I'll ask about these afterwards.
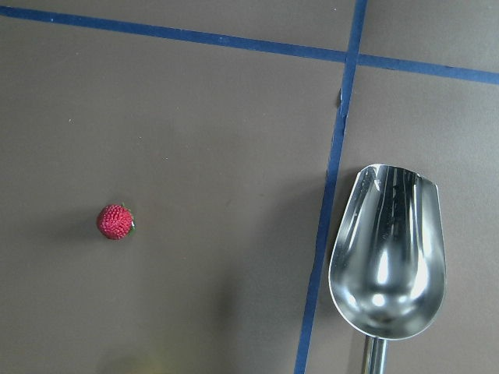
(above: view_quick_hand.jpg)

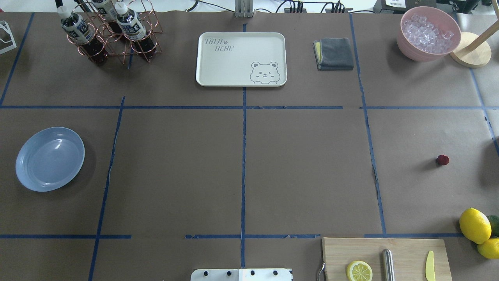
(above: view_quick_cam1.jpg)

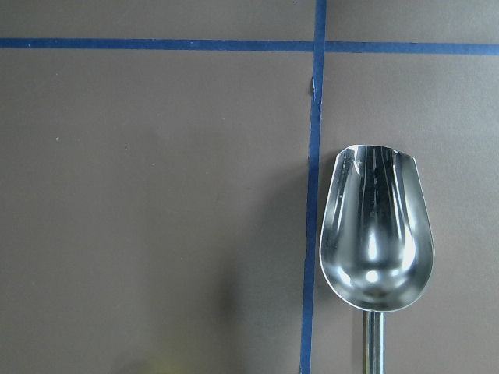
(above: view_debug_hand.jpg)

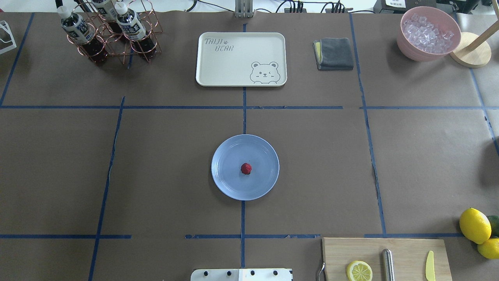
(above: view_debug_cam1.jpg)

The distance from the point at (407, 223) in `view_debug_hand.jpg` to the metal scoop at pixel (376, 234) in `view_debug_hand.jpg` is 1.1 inches.
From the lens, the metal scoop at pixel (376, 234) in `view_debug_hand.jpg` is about 12.8 inches away.
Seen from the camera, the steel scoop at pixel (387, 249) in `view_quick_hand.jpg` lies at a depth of 12.5 inches.
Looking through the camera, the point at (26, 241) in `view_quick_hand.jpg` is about 14.0 inches away.
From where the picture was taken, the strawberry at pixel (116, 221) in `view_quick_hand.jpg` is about 12.8 inches away.
